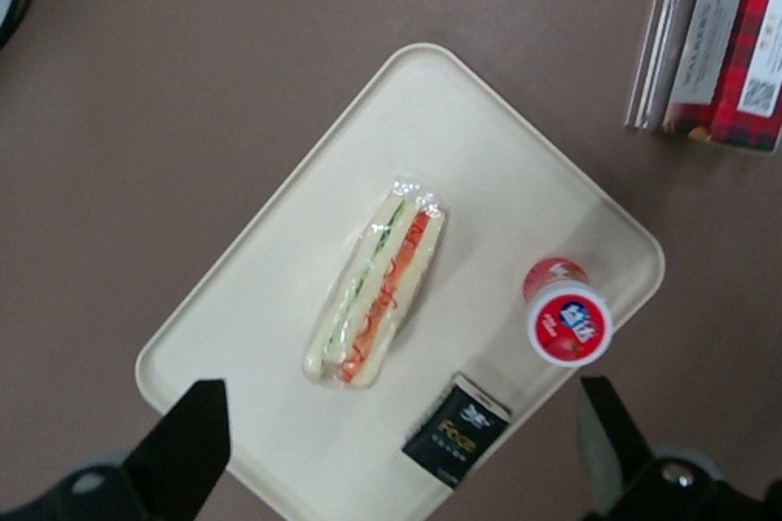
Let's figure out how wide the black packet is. 51 millimeters.
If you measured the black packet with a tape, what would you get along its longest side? 74 millimeters.
